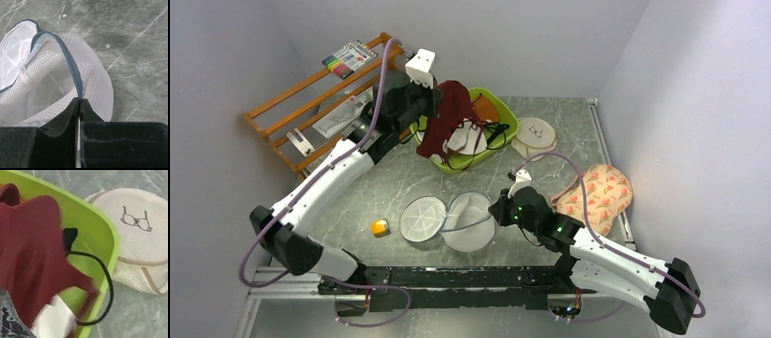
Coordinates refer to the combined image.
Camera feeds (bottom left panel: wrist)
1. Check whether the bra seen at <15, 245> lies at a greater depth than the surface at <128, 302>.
no
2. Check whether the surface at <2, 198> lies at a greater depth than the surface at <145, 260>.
no
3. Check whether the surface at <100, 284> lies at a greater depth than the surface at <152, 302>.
no
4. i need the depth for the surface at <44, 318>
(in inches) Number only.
18.1
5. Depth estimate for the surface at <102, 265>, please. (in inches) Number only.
20.3
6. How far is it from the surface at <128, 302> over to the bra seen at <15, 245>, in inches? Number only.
17.0
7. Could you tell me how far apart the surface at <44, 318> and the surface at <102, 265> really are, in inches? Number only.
4.4
